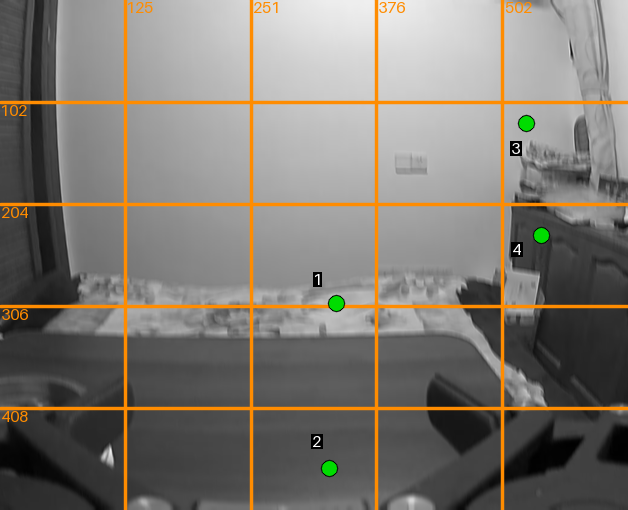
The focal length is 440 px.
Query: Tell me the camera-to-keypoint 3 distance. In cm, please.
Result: 211
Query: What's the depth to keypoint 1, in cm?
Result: 144
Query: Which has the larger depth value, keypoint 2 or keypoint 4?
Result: keypoint 4
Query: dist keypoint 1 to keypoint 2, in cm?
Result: 112
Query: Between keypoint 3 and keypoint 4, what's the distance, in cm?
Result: 65
